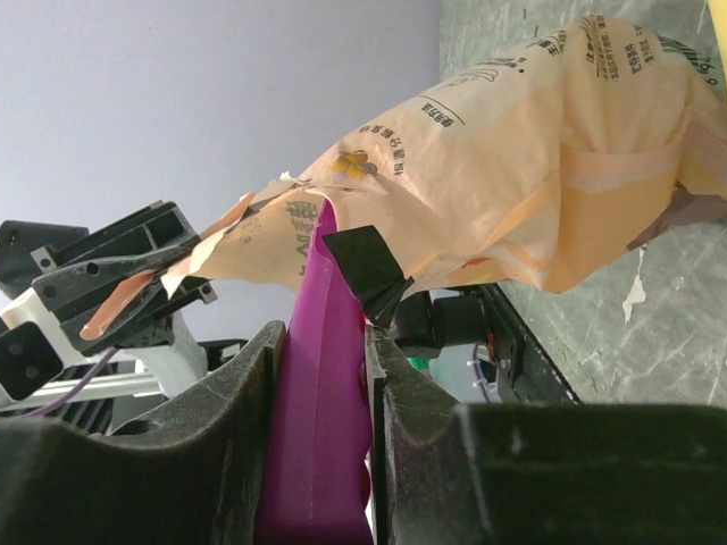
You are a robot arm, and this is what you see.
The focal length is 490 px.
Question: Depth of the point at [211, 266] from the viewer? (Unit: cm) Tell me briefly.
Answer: The point at [211, 266] is at a depth of 24.5 cm.

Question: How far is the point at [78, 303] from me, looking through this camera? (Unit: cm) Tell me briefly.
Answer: Seen from the camera, the point at [78, 303] lies at a depth of 30.2 cm.

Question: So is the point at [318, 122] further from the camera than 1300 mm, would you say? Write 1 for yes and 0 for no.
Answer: 0

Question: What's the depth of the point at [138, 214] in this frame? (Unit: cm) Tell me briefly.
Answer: The point at [138, 214] appears at a camera distance of 33.2 cm.

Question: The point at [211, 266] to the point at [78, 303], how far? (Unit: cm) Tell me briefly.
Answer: The distance separating the point at [211, 266] and the point at [78, 303] is roughly 11.9 cm.

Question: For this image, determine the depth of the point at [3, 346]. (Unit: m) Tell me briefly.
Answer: The point at [3, 346] sits 0.299 m from the camera.

